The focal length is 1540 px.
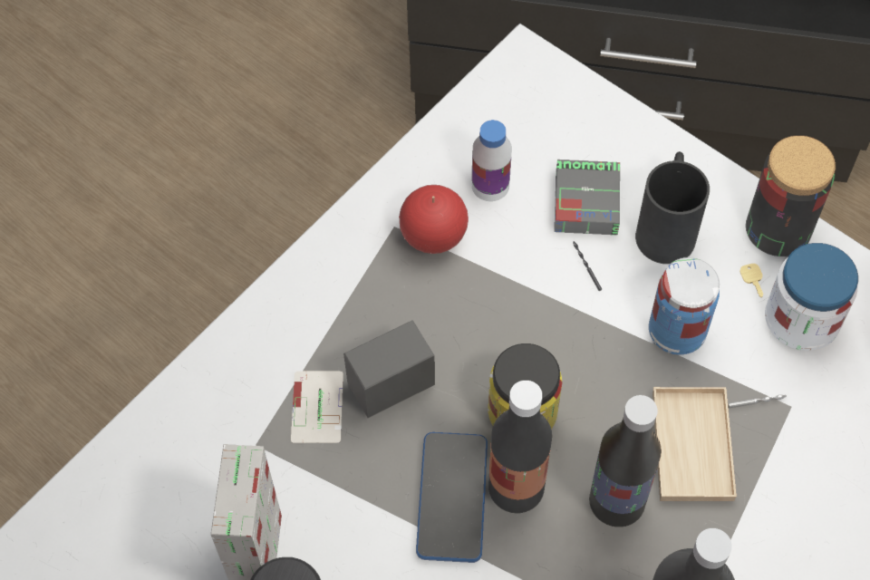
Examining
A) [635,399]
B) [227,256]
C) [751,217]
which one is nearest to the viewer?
[635,399]

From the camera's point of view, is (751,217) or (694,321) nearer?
(694,321)

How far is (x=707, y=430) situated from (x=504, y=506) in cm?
24.0

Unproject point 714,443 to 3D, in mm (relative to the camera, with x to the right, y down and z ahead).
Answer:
(302, 166, 1659)

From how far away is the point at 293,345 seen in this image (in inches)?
67.89

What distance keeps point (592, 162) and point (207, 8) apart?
155.9cm

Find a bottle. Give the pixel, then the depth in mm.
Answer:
(519, 451), 1494 mm

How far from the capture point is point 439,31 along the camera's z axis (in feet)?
8.717

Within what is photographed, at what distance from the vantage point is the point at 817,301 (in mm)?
1628

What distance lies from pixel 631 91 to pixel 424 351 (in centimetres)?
122.4

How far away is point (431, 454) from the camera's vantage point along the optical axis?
164.9 cm

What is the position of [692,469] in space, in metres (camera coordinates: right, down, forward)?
(0.276, 0.193, 1.644)

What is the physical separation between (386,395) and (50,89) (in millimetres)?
1659

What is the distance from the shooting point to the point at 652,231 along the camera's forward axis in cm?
172.7

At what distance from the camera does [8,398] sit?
2.732 m

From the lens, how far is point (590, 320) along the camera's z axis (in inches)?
68.35

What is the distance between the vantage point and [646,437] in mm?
1453

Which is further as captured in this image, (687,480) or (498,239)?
(498,239)
